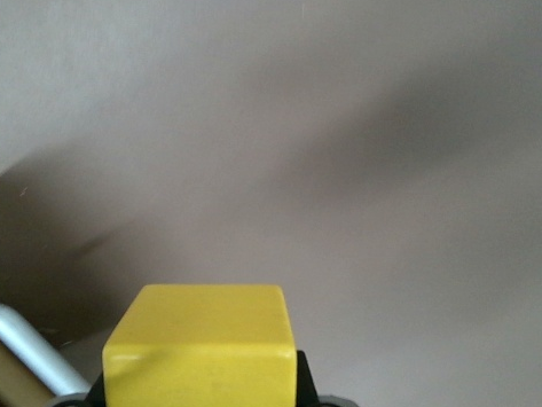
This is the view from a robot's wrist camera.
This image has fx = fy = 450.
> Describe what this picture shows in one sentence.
A glossy yellow block with black parts beside it sits at the bottom of the view, in front of a plain greyish surface with soft shadows, with a pale rod-like object in the lower left corner.
> what depth is the spot at <10, 338> at
Reply in plain English.
The distance from the camera to the spot at <10, 338> comes out to 29 cm.
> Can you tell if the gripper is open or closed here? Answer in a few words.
No, it's not clear
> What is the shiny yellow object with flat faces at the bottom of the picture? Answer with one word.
Block
